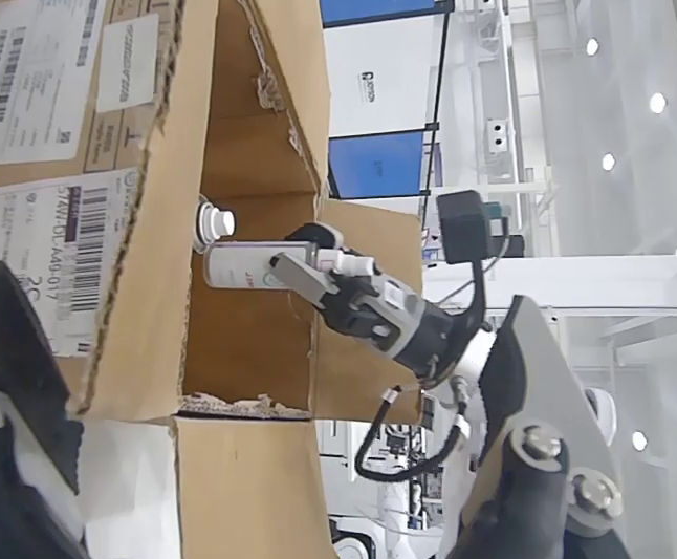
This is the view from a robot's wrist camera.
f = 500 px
Input: Estimate the camera's range to pixel (670,228). In mm, please. Just the number.
Output: 5466
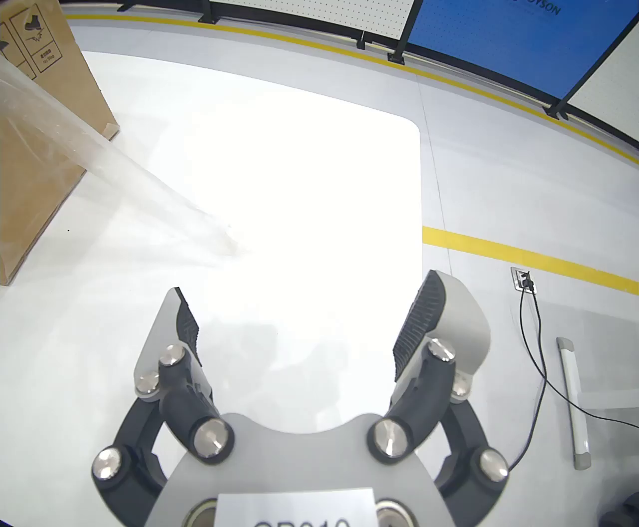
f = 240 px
Input: Estimate the camera's range to pixel (356,257). In mm, please. Just the number.
Output: 270
